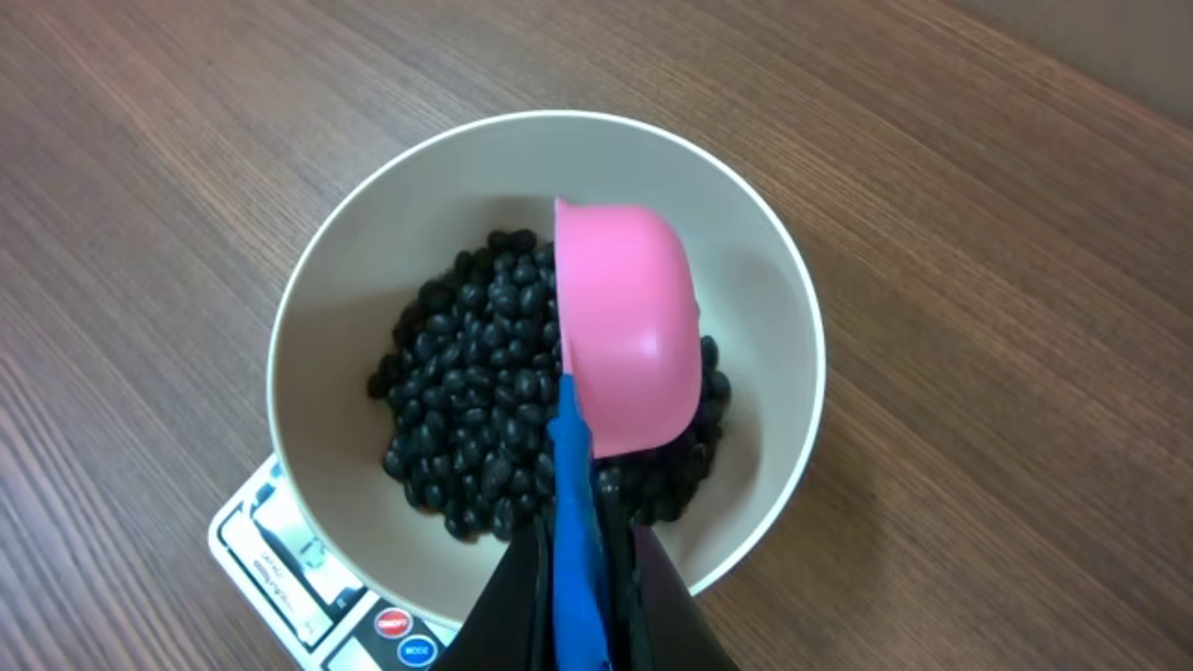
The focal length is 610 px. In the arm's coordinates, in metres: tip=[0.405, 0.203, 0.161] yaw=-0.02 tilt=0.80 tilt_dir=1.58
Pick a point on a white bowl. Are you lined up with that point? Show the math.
White bowl: pixel (474, 183)
Going straight down, the gripper lands at: (589, 556)
Error right in the picture: about -0.048 m
Error up in the picture: about 0.134 m
Picture right, in the arm's axes = (cos(yaw), sin(yaw)) = (cos(-0.02), sin(-0.02)) = (1.000, -0.020)
Picture up, in the arm's axes = (-sin(yaw), cos(yaw)) = (0.020, 1.000)
Move = error right * picture right + error up * picture up = -0.048 * (1.000, -0.020) + 0.134 * (0.020, 1.000) = (-0.045, 0.135) m
New position = tip + move = (0.405, 0.203) + (-0.045, 0.135) = (0.360, 0.338) m
Distance to move = sqrt((-0.045)^2 + 0.135^2) = 0.142 m
Lined up (within 0.02 m)? 0.142 >= 0.02, so no
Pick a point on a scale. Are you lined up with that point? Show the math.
Scale: pixel (345, 632)
Going straight down, the gripper lands at: (589, 556)
Error right in the picture: about -0.100 m
Error up in the picture: about -0.026 m
Picture right, in the arm's axes = (cos(yaw), sin(yaw)) = (cos(-0.02), sin(-0.02)) = (1.000, -0.020)
Picture up, in the arm's axes = (-sin(yaw), cos(yaw)) = (0.020, 1.000)
Move = error right * picture right + error up * picture up = -0.100 * (1.000, -0.020) + (-0.026) * (0.020, 1.000) = (-0.101, -0.024) m
New position = tip + move = (0.405, 0.203) + (-0.101, -0.024) = (0.304, 0.179) m
Distance to move = sqrt((-0.101)^2 + (-0.024)^2) = 0.104 m
Lined up (within 0.02 m)? 0.104 >= 0.02, so no
